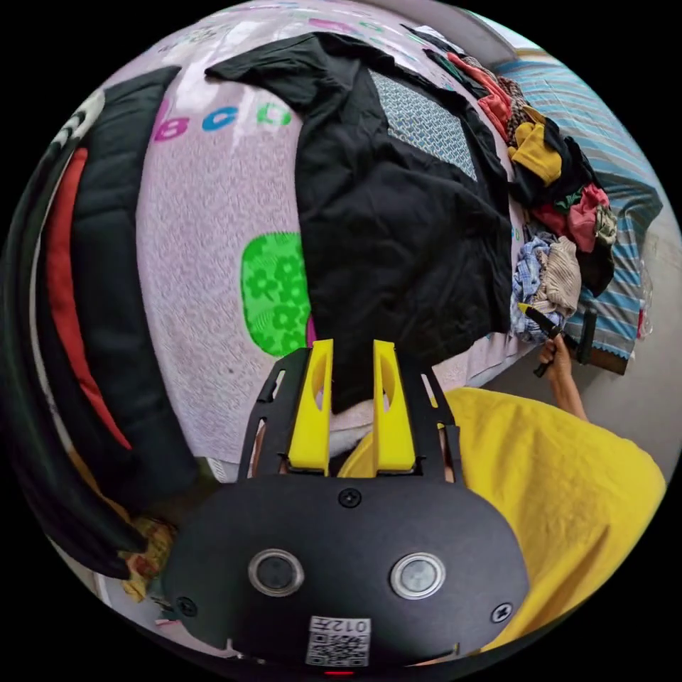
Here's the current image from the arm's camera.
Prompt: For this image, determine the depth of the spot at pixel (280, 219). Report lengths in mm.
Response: 189 mm

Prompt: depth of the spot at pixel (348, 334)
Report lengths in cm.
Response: 26.5 cm

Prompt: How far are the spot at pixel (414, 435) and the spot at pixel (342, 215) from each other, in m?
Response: 0.251 m

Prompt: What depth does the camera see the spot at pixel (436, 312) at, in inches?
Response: 13.2 in

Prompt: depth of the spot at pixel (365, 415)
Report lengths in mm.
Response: 316 mm

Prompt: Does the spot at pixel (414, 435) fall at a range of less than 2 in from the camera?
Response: No

